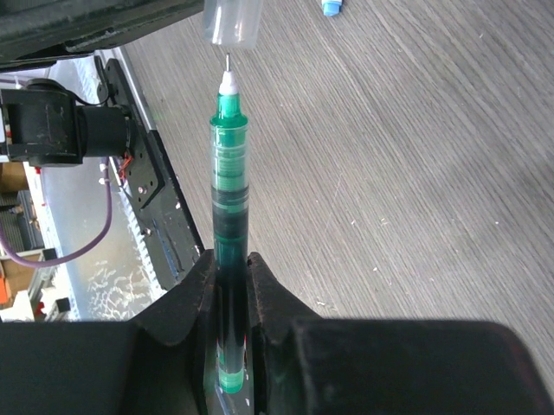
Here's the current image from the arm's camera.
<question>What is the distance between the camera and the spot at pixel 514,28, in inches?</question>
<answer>7.6 in</answer>
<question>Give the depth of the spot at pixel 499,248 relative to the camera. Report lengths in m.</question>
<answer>0.209 m</answer>
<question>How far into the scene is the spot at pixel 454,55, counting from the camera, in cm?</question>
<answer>21.3 cm</answer>
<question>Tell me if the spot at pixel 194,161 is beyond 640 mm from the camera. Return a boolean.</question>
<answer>false</answer>
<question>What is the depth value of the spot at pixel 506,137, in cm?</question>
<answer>20.1 cm</answer>
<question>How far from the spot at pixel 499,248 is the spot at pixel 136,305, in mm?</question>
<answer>460 mm</answer>
